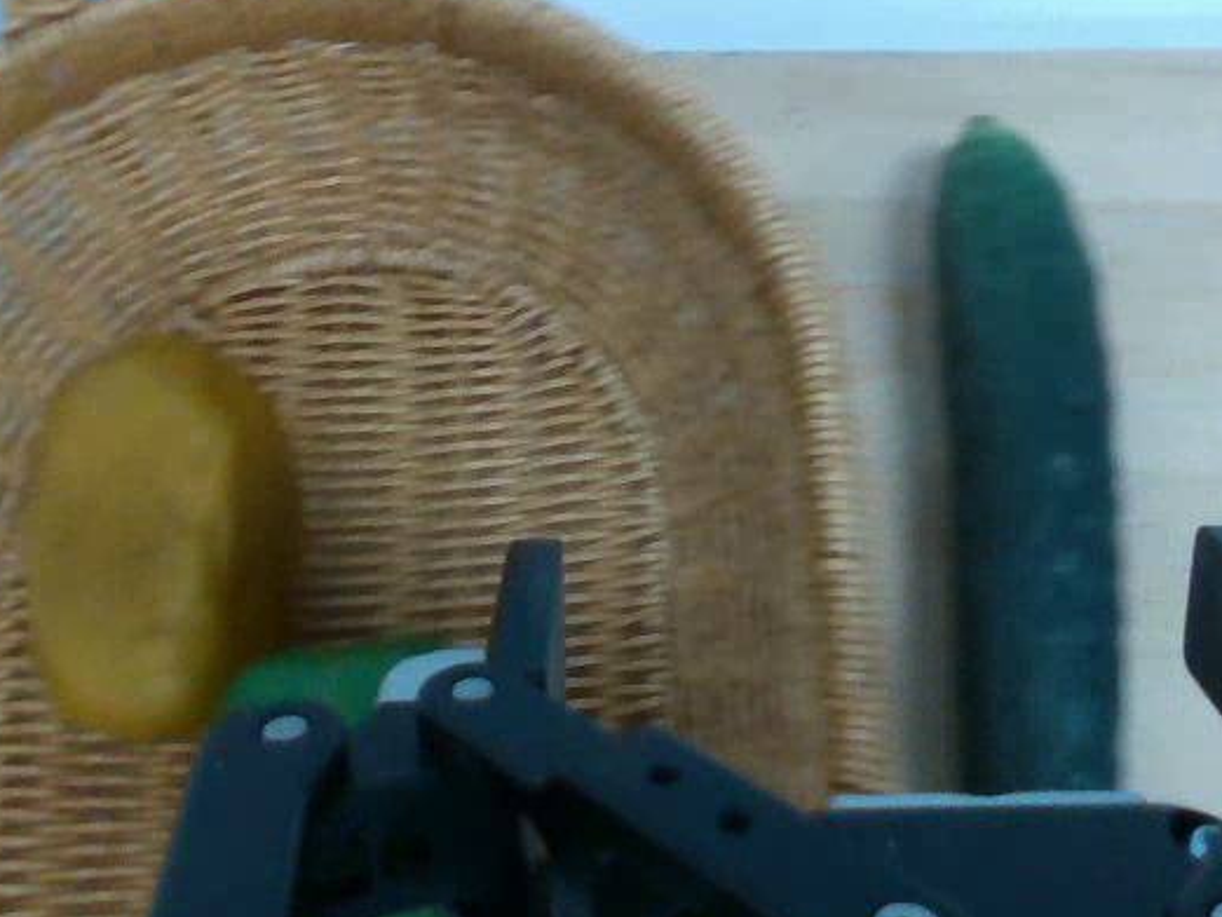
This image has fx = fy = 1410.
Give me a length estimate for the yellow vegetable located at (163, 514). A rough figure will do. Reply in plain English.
The actual length of the yellow vegetable located at (163, 514) is close to 88 mm.
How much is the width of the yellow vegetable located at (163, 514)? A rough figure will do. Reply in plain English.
The breadth of the yellow vegetable located at (163, 514) is about 61 mm.
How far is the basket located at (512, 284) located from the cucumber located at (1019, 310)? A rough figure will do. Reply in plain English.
Straight-line distance, the basket located at (512, 284) to the cucumber located at (1019, 310): 129 mm.
